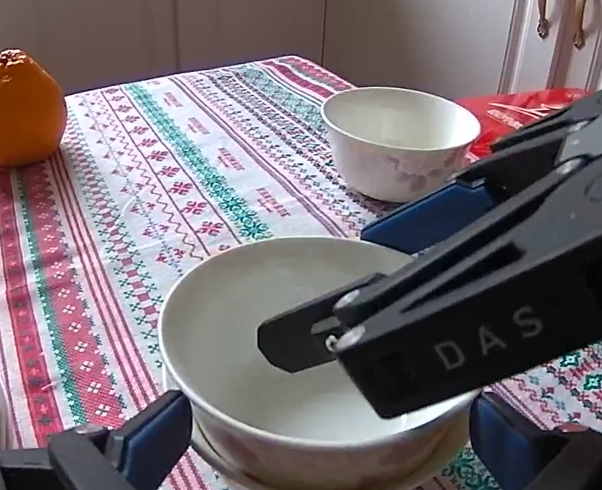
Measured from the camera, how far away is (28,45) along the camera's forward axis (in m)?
0.916

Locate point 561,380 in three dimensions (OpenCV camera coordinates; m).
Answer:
(0.131, 0.068, 0.247)

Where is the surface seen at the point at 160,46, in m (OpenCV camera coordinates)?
(-0.299, -0.419, 1.080)

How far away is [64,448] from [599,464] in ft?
0.325

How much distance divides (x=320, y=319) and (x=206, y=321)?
57mm

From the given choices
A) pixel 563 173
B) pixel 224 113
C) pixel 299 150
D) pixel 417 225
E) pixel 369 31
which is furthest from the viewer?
pixel 369 31

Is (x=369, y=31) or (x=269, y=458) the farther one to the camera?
(x=369, y=31)

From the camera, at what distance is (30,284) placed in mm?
292

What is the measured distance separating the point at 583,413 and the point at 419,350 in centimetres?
18.7

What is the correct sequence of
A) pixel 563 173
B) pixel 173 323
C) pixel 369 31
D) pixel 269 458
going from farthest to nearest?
1. pixel 369 31
2. pixel 173 323
3. pixel 269 458
4. pixel 563 173

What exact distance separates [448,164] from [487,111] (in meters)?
0.253

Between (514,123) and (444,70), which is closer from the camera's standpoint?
(514,123)

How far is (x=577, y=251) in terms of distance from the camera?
0.255ft

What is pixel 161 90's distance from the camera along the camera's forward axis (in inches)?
21.20

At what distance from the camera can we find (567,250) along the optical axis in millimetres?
79

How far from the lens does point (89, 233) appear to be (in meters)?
0.336

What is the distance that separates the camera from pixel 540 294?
83 millimetres

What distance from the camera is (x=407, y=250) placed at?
8.31 inches

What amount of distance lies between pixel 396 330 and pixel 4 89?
1.254 feet

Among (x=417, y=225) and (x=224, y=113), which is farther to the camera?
(x=224, y=113)

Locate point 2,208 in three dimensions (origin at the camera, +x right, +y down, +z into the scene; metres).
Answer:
(-0.217, -0.029, 0.355)

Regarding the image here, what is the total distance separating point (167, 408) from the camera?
0.130 m

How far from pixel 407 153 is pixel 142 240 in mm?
171
